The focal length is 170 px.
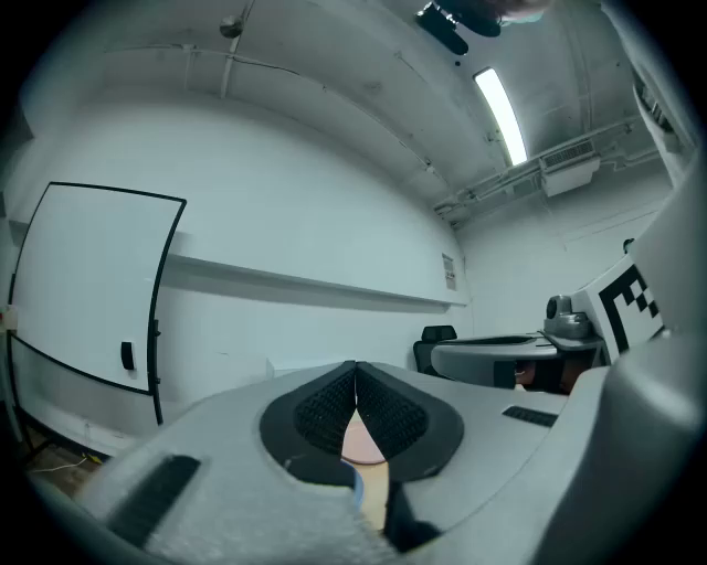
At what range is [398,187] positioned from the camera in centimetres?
207.9

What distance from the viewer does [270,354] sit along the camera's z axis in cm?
93.5

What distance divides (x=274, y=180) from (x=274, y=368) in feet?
3.907

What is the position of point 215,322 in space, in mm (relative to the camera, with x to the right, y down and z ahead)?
(-802, 253, 799)

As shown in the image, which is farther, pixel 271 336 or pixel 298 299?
pixel 298 299

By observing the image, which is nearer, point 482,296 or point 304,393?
point 304,393

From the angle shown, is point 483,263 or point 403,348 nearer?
point 403,348

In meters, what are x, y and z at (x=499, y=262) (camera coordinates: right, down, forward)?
(2.603, -0.314, 2.381)

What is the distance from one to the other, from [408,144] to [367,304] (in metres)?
1.828

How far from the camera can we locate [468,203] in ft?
7.725

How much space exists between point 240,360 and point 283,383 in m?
1.073

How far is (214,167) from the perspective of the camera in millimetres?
783

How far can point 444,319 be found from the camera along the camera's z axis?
2293 mm

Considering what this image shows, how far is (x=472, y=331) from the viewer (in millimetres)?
2628

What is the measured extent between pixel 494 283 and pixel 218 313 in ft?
12.033

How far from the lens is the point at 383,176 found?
6.321ft

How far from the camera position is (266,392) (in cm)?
6.4

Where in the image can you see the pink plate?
(362, 439)
